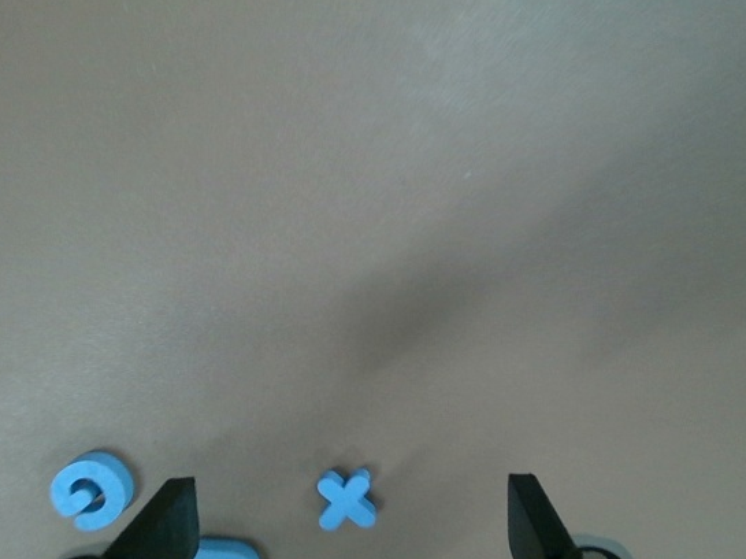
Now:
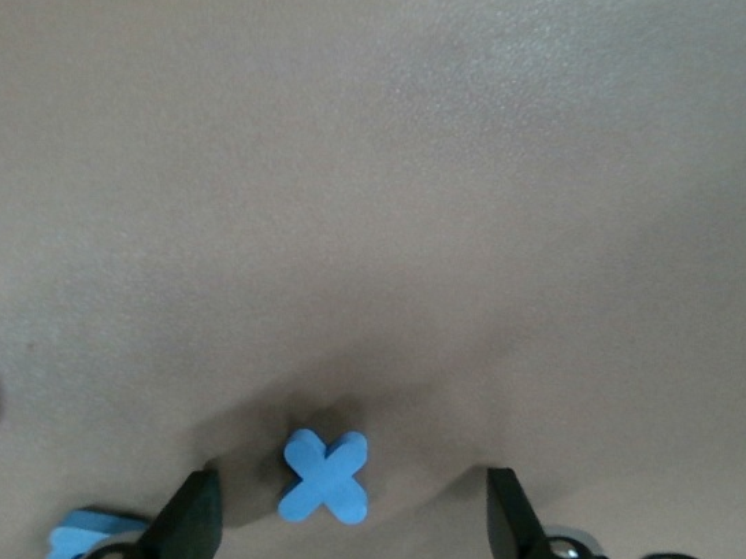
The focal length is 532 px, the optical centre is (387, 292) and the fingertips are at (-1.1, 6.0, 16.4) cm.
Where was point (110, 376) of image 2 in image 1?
[205, 454]
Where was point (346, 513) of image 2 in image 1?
[363, 520]
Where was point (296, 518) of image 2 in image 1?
[331, 528]
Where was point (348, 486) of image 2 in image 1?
[361, 502]
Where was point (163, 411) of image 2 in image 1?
[241, 471]
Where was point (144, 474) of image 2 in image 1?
[234, 512]
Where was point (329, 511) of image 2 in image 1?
[351, 521]
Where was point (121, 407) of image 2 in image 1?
[215, 472]
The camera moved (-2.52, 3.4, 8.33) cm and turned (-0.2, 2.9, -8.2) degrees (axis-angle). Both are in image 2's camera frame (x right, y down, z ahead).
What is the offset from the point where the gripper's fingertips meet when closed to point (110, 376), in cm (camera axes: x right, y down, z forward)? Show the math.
In image 1: (205, 454)
Lens distortion: small
With the camera's turn undone = (205, 454) rotated by (0.2, -2.9, 8.2) degrees = (153, 425)
Shift in y = 425 - 376 = 49 px
Pixels from centre = 425 - 292 = 133 px
Depth = (focal length × move down - pixels from centre × move ahead) / shift = (532 × 3.4 - 133 × 8.33) / 49 = (1808.8 - 1107.89) / 49 = 700.91 / 49 = 14.3 cm
Right of the camera = (x - centre x) × depth / focal length = (110 - 387) × 14.3 / 532 = -7.4 cm
Down from the camera = (y - centre y) × depth / focal length = (376 - 292) × 14.3 / 532 = 2.3 cm
Offset = (right, down, depth) - fingertips = (-7.4, 2.3, 14.3) - (-1.1, 6.0, 16.4) = (-6.3, -3.7, -2.1) cm
Would the fingertips close on that exact spot? no
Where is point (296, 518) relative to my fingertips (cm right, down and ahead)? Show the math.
In image 1: (331, 528)
Lens distortion: small
With the camera's turn undone = (331, 528) rotated by (0.2, -2.9, 8.2) degrees = (271, 515)
Shift in x = 271 - 296 = -25 px
Pixels from centre = 271 - 387 = -116 px
Depth = (focal length × move right - pixels from centre × move ahead) / shift = (532 × (-2.52) - (-116) × 8.33) / (-25) = (-1340.64 - (-966.28)) / (-25) = -374.36 / (-25) = 15.0 cm
Right of the camera = (x - centre x) × depth / focal length = (296 - 387) × 15.0 / 532 = -2.6 cm
Down from the camera = (y - centre y) × depth / focal length = (518 - 292) × 15.0 / 532 = 6.4 cm
Offset = (right, down, depth) - fingertips = (-2.6, 6.4, 15.0) - (-1.1, 6.0, 16.4) = (-1.5, 0.4, -1.4) cm
Would the fingertips close on that exact spot? yes
